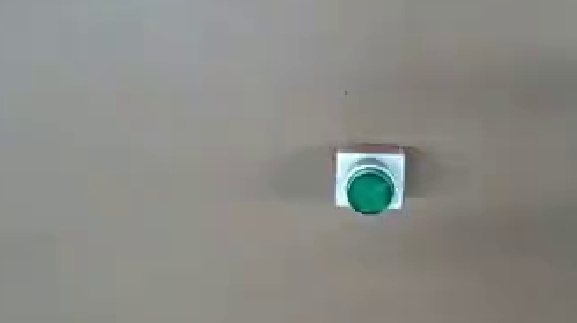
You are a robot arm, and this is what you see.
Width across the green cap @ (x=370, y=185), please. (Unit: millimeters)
24
